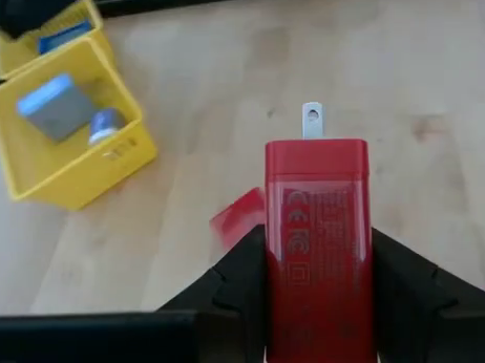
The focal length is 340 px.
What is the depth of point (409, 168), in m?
0.254
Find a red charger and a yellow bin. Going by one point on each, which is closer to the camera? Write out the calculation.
Red charger: pixel (319, 232), depth ≈ 8.5 cm
Yellow bin: pixel (60, 173), depth ≈ 25.2 cm
Depths: 8.5 < 25.2
Closer to the camera: red charger
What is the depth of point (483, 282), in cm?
20.7
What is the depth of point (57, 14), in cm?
41.5
